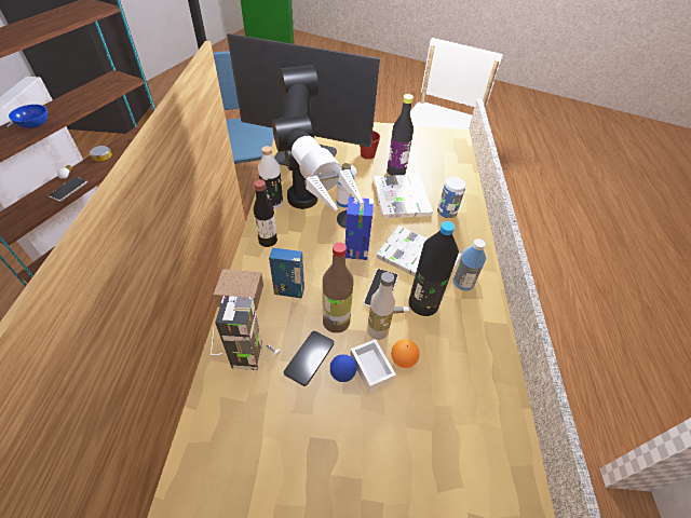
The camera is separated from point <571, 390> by 1.9 meters.
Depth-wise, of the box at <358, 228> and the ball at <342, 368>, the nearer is the ball.
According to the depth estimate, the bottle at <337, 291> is 1.0 meters from the camera.
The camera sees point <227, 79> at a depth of 2.3 meters.
